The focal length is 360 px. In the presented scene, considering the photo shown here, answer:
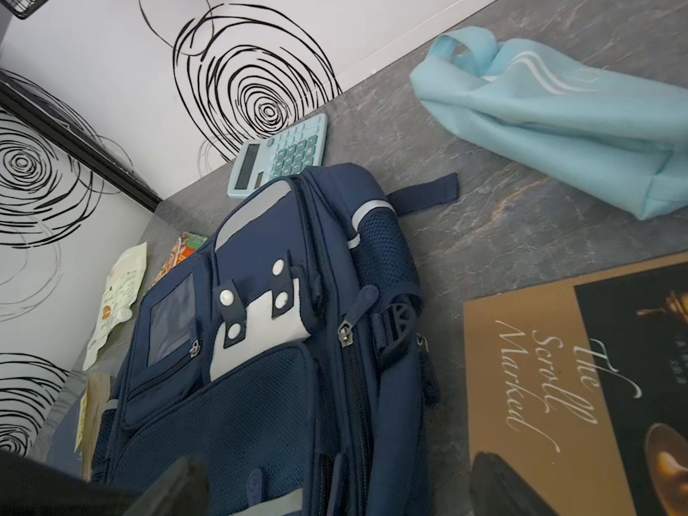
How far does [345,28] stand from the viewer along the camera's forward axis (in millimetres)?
534

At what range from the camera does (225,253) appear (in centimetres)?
39.0

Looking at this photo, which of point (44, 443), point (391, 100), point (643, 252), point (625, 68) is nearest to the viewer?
point (643, 252)

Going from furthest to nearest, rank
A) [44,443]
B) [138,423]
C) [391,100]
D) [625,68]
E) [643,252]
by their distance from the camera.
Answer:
[44,443] > [391,100] > [138,423] > [625,68] > [643,252]

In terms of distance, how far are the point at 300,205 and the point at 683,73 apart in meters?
0.294

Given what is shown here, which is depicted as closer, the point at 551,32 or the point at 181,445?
the point at 181,445

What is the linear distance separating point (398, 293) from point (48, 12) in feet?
2.496

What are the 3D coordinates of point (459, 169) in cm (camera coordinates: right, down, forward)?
(10.3, -7.4, 32.9)

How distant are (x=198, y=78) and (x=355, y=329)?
1.950 ft

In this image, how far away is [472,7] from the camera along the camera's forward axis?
474 mm

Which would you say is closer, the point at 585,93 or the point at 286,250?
the point at 585,93

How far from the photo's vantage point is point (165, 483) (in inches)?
3.08

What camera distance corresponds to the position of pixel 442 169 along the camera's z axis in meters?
0.341

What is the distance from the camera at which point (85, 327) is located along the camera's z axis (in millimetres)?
756

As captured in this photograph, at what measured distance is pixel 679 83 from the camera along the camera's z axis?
9.76 inches

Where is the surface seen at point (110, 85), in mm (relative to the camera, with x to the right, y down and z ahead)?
(-456, -313, 702)

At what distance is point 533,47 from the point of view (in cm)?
27.8

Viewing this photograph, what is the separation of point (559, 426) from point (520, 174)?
18.0 centimetres

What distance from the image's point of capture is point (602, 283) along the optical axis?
7.93 inches

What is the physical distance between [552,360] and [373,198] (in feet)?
0.541

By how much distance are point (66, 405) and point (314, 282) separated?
0.578 metres

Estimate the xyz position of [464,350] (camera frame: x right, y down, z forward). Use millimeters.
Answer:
(79, 58, 241)

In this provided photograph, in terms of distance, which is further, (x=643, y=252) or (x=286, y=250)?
(x=286, y=250)
